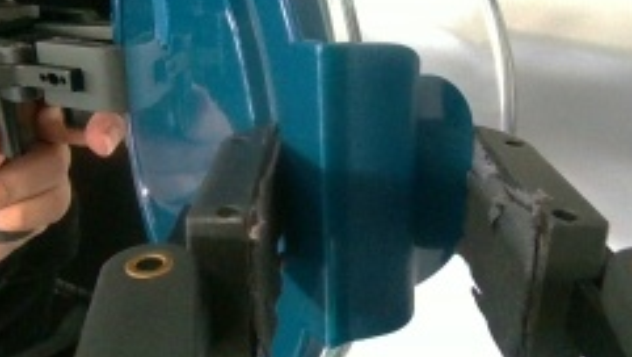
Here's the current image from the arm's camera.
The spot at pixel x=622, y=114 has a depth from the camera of 26.8 centimeters.
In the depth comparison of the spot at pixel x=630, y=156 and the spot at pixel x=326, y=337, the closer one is the spot at pixel x=326, y=337.
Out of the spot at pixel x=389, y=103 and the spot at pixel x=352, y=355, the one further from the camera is the spot at pixel x=352, y=355.
